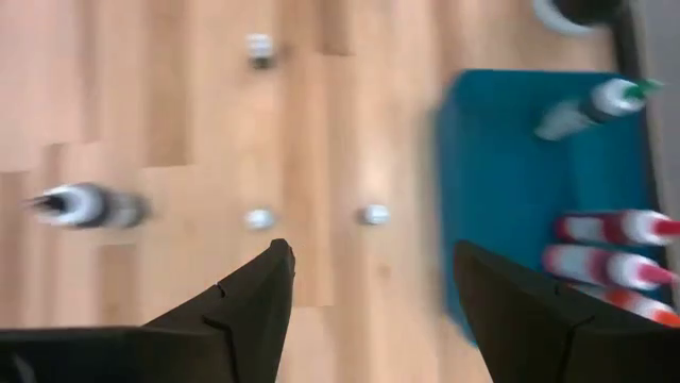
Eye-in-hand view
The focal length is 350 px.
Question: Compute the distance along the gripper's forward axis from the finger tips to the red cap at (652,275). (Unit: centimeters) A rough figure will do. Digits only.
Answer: 14

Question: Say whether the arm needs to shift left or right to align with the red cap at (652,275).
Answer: right

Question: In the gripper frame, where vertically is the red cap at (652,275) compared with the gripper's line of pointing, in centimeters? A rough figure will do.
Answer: down by 10

